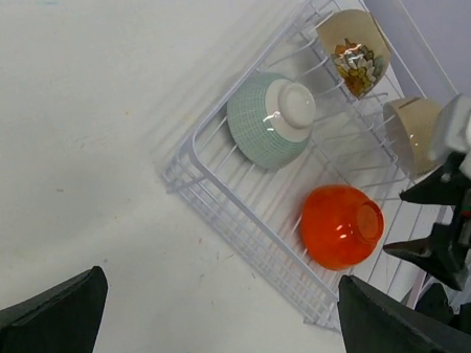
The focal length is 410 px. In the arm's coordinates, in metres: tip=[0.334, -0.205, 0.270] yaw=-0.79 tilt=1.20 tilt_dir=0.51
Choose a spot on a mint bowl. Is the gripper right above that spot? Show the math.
Mint bowl: at (259, 122)
Spot straight below the gripper: (66, 308)
Offset right in the picture ≈ 0.158 m
Offset up in the picture ≈ 0.198 m
Picture right, in the arm's axes = (cos(yaw), sin(yaw)) = (cos(-0.79), sin(-0.79)) = (0.704, -0.710)
Picture up, in the arm's axes = (-sin(yaw), cos(yaw)) = (0.710, 0.704)
Move = offset right · picture right + offset up · picture up = 0.158 · (0.704, -0.710) + 0.198 · (0.710, 0.704) = (0.252, 0.027) m
Goal = tip + move = (0.334, -0.205) + (0.252, 0.027) = (0.586, -0.178) m
Distance to move = √(0.252² + 0.027²) = 0.253 m
Lined up (within 0.02 m)? 0.253 ≥ 0.02, so no
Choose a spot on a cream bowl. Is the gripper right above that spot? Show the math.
Cream bowl: at (354, 49)
Spot straight below the gripper: (66, 308)
Offset right in the picture ≈ 0.266 m
Offset up in the picture ≈ 0.305 m
Picture right, in the arm's axes = (cos(yaw), sin(yaw)) = (cos(-0.79), sin(-0.79)) = (0.704, -0.710)
Picture up, in the arm's axes = (-sin(yaw), cos(yaw)) = (0.710, 0.704)
Move = offset right · picture right + offset up · picture up = 0.266 · (0.704, -0.710) + 0.305 · (0.710, 0.704) = (0.404, 0.026) m
Goal = tip + move = (0.334, -0.205) + (0.404, 0.026) = (0.738, -0.179) m
Distance to move = √(0.404² + 0.026²) = 0.405 m
Lined up (within 0.02 m)? 0.405 ≥ 0.02, so no
